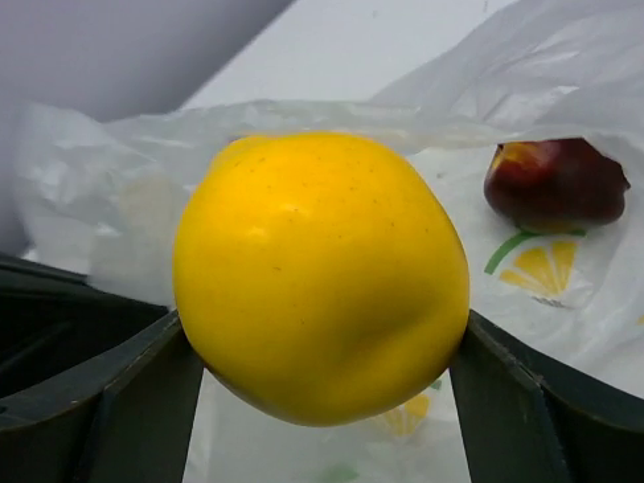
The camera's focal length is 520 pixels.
### quick check: pixel x=524, y=82 or the dark red fruit closer to cam? Format: JSON
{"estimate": "dark red fruit"}

### Okay, pixel x=496, y=335 versus pixel x=230, y=36: which one's closer to the camera? Format: JSON
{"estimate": "pixel x=496, y=335"}

